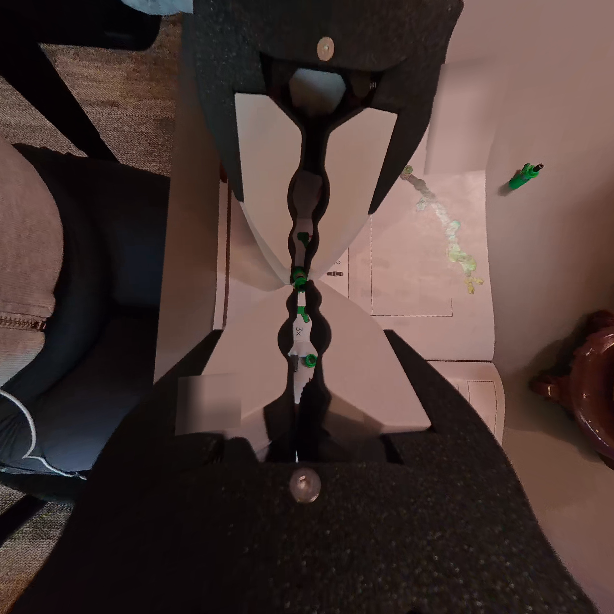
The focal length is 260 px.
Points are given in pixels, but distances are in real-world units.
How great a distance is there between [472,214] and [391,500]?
183mm

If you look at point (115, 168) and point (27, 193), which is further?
point (115, 168)

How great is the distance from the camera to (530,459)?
0.160m

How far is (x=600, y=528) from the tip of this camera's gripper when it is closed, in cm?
23.2

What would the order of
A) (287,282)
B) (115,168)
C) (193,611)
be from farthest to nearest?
1. (115,168)
2. (287,282)
3. (193,611)

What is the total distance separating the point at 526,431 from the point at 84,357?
1.283 feet

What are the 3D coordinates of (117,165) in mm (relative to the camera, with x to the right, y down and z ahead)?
(-235, -175, 319)

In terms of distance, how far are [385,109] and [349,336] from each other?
90 mm

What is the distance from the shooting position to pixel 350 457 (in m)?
0.153

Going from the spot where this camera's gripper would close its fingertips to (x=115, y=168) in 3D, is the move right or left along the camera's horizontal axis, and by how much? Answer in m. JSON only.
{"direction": "left", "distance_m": 0.231}

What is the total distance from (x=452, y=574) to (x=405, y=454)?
20 mm

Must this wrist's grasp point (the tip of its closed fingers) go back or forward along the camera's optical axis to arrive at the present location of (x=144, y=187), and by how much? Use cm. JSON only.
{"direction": "forward", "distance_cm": 16.4}

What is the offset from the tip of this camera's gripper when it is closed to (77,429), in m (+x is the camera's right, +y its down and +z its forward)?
(-0.234, 0.136, 0.120)

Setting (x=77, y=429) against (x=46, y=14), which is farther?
(x=77, y=429)

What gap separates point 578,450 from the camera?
0.527ft

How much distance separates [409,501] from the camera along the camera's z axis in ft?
0.155

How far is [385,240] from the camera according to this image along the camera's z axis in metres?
0.168

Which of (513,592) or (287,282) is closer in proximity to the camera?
(513,592)

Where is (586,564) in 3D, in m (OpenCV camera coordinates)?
(0.169, 0.155, 0.155)

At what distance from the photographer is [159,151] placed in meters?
0.882

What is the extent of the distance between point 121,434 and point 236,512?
3.6cm

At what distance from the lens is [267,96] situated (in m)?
0.097

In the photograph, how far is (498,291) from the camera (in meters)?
0.167

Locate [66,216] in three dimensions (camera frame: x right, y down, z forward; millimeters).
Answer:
(-228, -86, 244)

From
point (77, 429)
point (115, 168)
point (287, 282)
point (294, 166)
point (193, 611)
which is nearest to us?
point (193, 611)

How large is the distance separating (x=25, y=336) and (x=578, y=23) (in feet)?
1.498

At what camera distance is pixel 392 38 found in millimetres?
86
